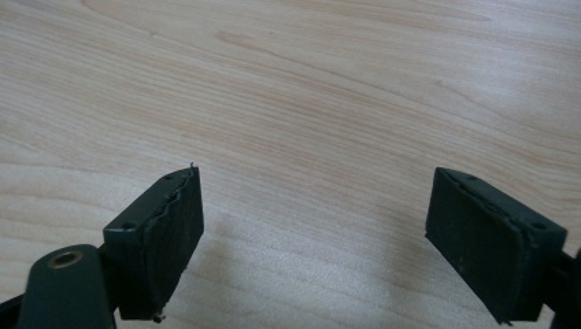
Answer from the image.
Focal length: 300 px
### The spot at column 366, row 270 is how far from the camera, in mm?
107

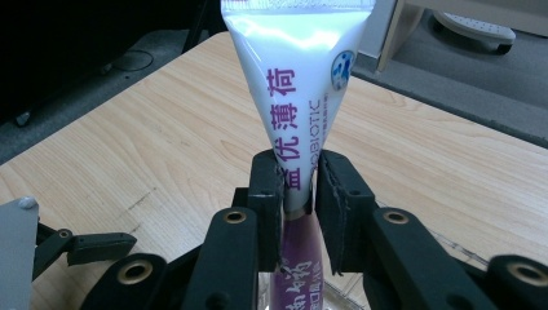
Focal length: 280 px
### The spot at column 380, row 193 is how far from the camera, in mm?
256

